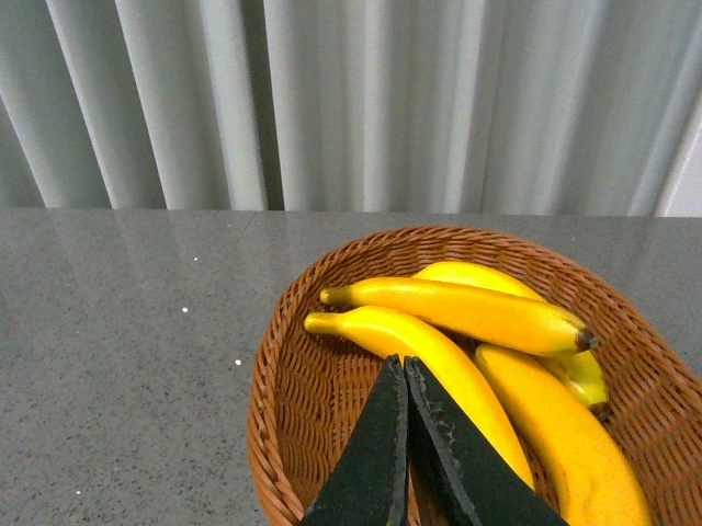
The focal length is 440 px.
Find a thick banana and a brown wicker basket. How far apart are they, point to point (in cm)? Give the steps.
Thick banana: at (530, 326), depth ≈ 26.5 cm
Brown wicker basket: at (313, 380), depth ≈ 30.4 cm
Difference in the image plane ≈ 14.2 cm
Depth difference = 30.4 - 26.5 = 3.9 cm
Total distance = √(difference in the image plane² + depth difference²) = √(14.2² + 3.9²) = 14.7 cm
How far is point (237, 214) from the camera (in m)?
0.61
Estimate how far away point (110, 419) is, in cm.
30.6
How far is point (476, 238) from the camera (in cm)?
39.6
